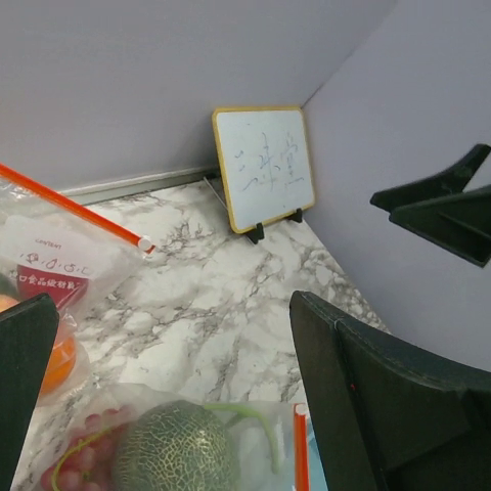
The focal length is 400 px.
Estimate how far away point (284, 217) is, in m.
0.80
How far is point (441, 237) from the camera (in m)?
0.34
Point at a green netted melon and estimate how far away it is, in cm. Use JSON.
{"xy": [178, 449], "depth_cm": 32.6}
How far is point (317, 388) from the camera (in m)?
0.12
